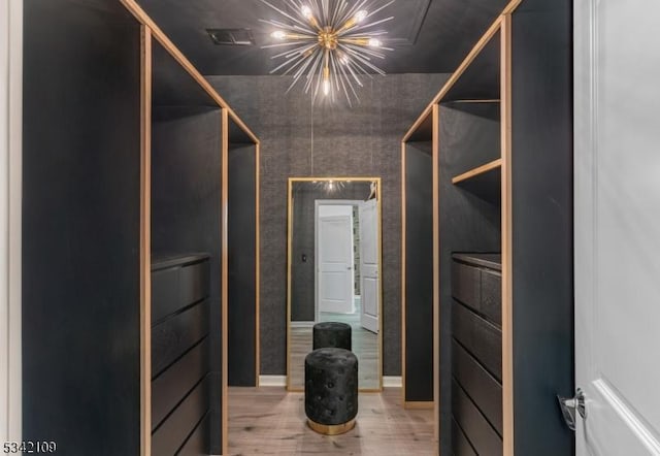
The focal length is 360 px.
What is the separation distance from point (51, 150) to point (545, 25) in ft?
4.75

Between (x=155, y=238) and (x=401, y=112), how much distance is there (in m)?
2.32

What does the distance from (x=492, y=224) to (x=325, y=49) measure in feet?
4.53

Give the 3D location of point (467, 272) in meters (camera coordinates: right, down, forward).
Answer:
(0.66, 0.21, 1.73)

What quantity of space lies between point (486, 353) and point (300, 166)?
2.31 metres

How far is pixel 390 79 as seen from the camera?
10.7ft

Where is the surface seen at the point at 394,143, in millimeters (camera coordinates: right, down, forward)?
(581, -758, 3277)

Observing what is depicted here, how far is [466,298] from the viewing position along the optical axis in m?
1.75

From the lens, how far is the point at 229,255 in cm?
326

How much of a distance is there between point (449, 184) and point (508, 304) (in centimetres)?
99

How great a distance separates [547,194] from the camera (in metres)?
1.15

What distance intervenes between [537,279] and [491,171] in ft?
1.82

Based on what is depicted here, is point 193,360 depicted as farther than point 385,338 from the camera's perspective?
No

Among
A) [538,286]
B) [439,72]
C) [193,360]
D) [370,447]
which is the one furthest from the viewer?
[439,72]

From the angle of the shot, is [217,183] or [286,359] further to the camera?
[286,359]

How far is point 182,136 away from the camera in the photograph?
2.09 meters

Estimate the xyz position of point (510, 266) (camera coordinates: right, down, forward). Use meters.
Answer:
(0.59, 0.13, 1.19)

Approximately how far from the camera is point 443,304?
2.03m

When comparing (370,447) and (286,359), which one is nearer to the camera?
(370,447)

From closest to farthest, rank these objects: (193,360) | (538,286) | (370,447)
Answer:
(538,286) → (193,360) → (370,447)

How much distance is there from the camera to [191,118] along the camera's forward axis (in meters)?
2.12

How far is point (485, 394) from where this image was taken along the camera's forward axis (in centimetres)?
147

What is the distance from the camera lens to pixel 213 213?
6.95 feet
